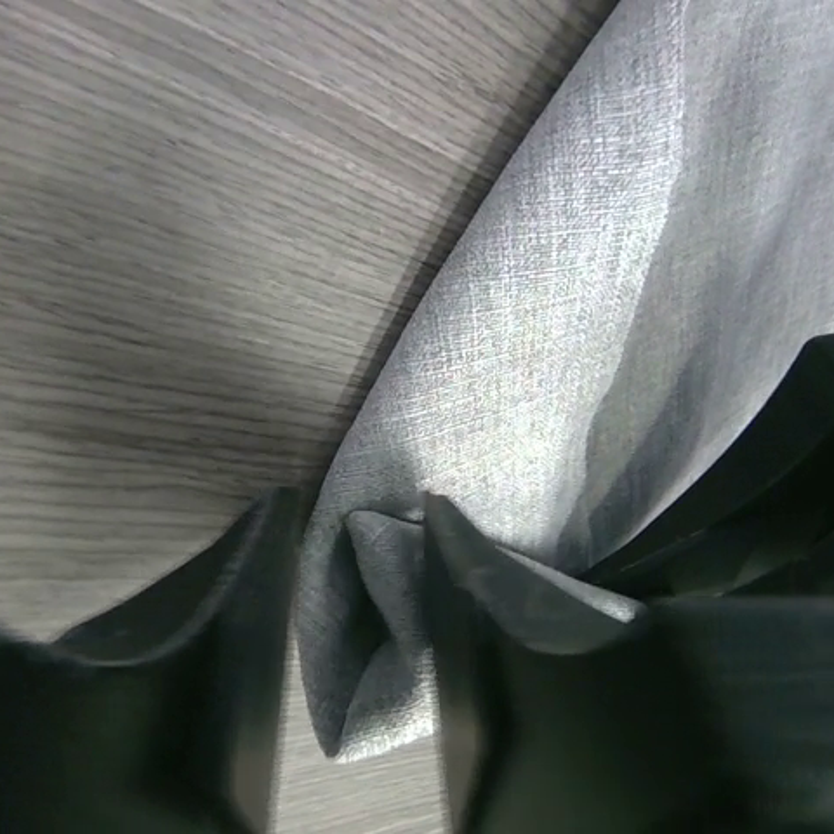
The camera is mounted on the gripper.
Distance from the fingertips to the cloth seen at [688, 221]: 0.117 meters.
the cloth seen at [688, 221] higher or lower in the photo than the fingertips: Higher.
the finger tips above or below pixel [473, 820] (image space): Above.
